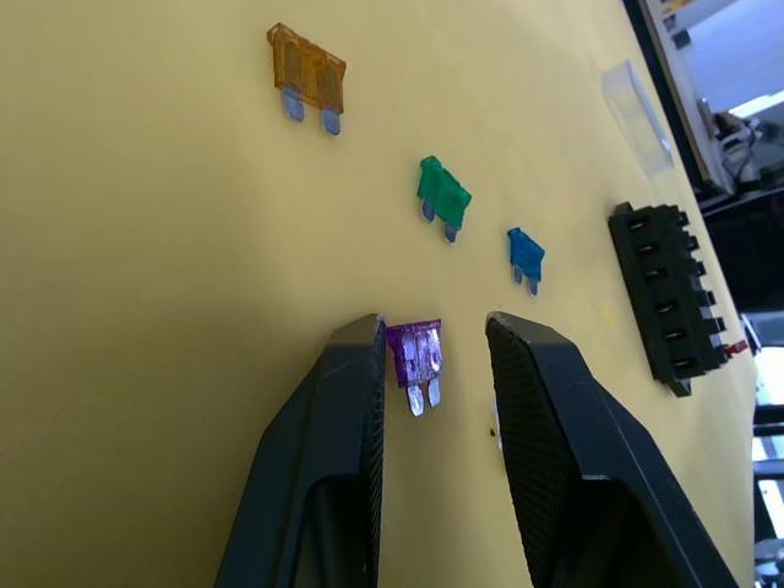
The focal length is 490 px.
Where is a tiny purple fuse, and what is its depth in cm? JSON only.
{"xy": [414, 342], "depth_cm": 10.3}
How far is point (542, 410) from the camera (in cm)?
6.7
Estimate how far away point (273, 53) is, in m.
0.104
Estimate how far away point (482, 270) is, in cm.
14.0
